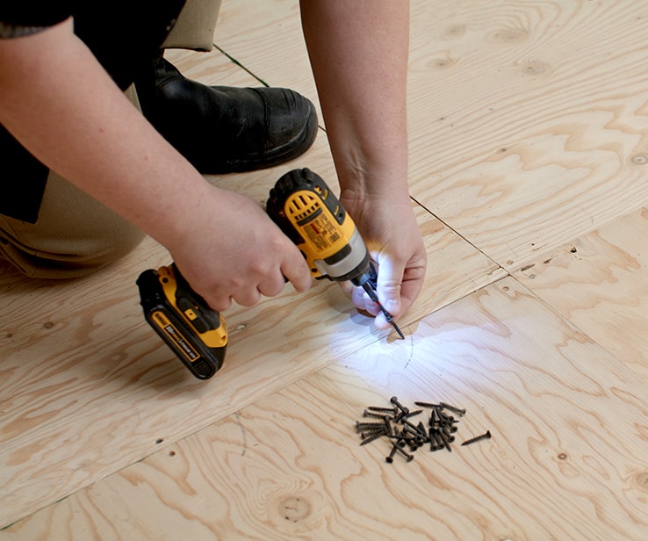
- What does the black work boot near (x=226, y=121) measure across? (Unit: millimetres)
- It measures about 98 mm.
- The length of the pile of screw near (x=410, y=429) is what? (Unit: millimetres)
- Around 118 mm, longest side.
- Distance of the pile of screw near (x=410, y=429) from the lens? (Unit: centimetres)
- I'd estimate 109.3 cm.
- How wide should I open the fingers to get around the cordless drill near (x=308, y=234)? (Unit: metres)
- Around 0.163 m across.
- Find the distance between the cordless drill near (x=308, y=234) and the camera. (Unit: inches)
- I'd say 42.2 in.
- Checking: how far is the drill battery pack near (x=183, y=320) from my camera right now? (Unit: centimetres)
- Roughly 109.1 cm from the viewpoint.
